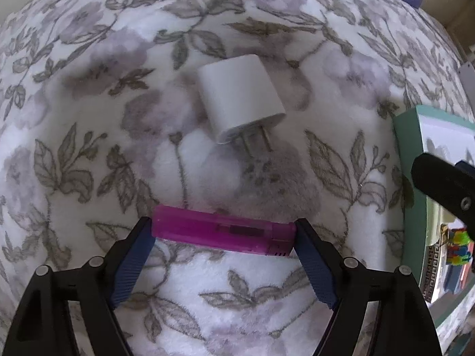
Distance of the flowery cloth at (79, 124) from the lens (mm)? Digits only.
129
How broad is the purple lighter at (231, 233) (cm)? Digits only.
1.7
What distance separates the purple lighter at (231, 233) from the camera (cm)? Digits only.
10.2
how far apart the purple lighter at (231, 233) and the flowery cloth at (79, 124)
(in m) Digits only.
0.132
